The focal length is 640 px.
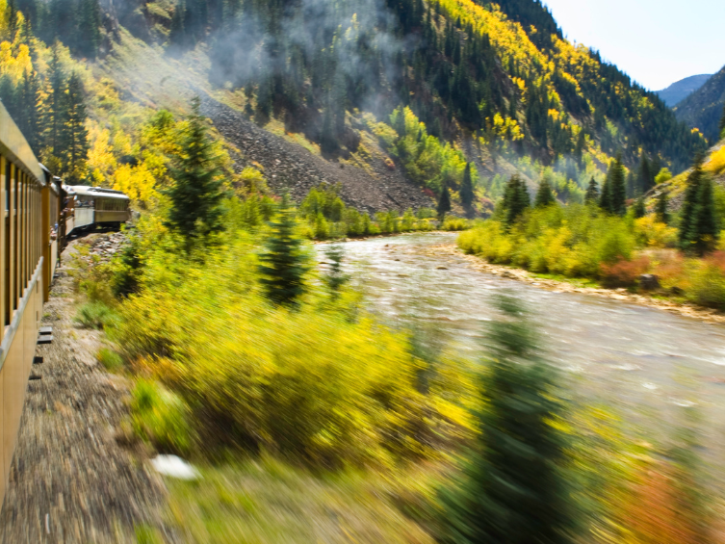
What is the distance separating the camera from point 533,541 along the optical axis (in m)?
3.63

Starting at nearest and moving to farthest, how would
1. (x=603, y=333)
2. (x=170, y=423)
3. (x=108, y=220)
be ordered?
(x=170, y=423)
(x=603, y=333)
(x=108, y=220)

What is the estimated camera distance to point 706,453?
6942 millimetres

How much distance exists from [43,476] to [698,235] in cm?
2902

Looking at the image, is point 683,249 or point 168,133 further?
point 683,249

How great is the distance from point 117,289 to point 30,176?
293 inches

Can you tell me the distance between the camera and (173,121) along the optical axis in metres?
14.1

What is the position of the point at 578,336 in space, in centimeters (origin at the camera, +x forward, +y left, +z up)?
(1518, -516, -156)

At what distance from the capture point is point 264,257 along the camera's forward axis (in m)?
9.35

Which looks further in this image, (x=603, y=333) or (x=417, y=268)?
(x=417, y=268)

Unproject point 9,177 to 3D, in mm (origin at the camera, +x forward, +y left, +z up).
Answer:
(4030, 2232, 591)

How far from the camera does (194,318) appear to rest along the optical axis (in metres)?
7.86

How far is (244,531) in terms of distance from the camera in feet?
13.3

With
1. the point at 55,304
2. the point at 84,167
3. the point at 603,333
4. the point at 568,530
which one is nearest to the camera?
the point at 568,530

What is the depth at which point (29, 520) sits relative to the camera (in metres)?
4.30

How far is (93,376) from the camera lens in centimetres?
781

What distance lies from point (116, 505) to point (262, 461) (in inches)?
48.3

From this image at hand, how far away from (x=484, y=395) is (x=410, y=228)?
70269 millimetres

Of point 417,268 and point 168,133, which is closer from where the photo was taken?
point 168,133

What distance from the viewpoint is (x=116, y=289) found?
515 inches

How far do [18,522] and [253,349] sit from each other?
102 inches

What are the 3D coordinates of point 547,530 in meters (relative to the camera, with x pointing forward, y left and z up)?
(3.62, -1.07, -1.50)

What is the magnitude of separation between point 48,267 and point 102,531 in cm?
917
